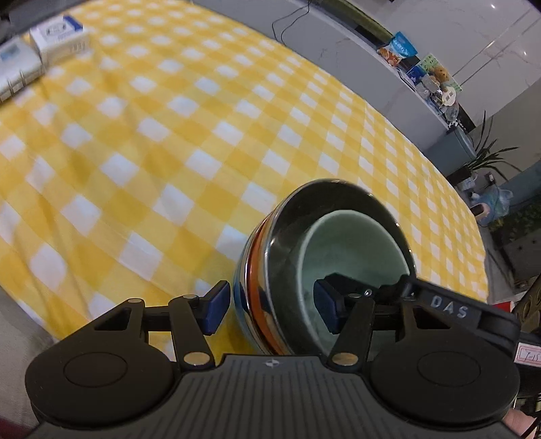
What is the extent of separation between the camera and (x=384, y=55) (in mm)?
1284

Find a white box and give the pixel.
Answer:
(57, 37)

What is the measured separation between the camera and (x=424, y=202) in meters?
0.422

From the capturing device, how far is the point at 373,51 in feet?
4.118

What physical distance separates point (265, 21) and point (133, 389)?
173.9 centimetres

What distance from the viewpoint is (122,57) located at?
23.2cm

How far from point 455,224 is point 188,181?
568 mm

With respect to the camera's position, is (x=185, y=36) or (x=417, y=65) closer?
(x=185, y=36)

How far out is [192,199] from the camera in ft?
0.685

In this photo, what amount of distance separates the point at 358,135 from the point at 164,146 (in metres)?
0.313

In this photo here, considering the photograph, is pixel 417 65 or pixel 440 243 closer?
pixel 440 243

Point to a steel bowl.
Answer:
[287, 233]

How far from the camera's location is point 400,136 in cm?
49.3

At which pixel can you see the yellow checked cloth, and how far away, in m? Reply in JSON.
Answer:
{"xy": [142, 142], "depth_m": 0.205}

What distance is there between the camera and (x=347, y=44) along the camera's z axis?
118.5 centimetres

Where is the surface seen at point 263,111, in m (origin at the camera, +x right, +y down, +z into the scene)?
(-0.010, -0.146, 0.300)

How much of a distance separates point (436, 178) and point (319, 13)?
1.377m

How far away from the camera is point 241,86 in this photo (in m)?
0.304

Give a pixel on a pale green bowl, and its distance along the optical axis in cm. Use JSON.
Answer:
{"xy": [352, 250], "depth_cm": 16.7}

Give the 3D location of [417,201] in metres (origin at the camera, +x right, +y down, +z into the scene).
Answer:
(0.263, -0.044, 0.404)

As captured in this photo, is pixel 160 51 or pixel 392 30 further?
pixel 392 30
